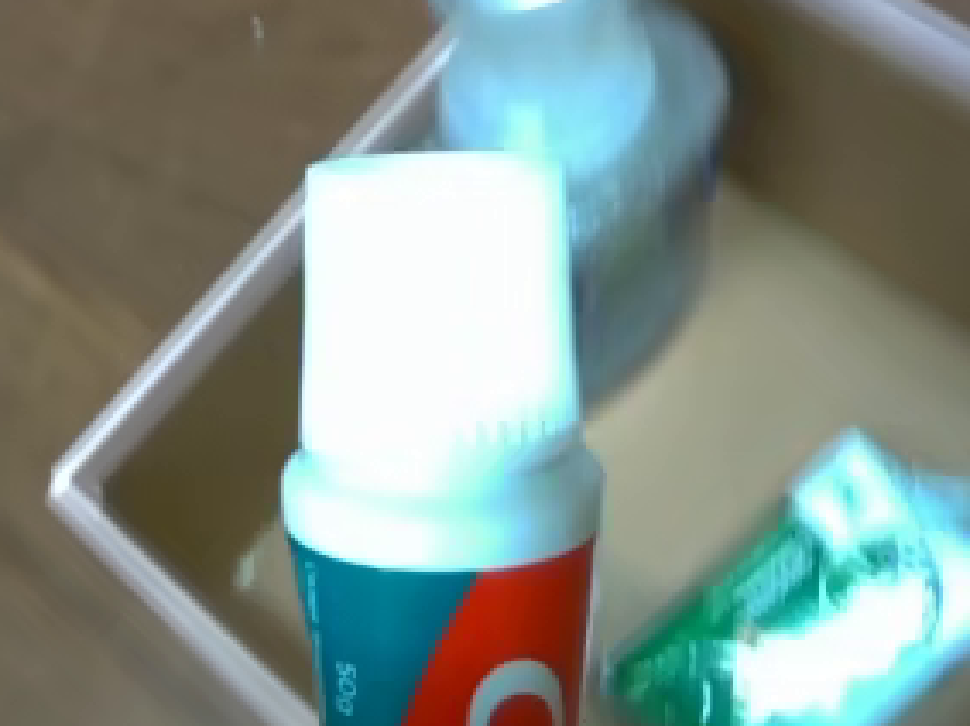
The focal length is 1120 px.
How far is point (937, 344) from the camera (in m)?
0.308
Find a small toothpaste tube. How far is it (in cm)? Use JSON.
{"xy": [443, 474], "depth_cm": 6.6}
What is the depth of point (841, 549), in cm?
26.6
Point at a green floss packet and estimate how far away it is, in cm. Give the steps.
Pixel: (865, 590)
Edges: (752, 540), (910, 701)
Size in pixels = √((910 - 752)² + (701 - 540)²) = 226 px
Actual size ≈ 5.2 cm
Distance = focal length × actual size / size in pixels = 1120 × 5.2 / 226 = 25.8 cm
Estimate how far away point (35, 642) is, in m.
0.330
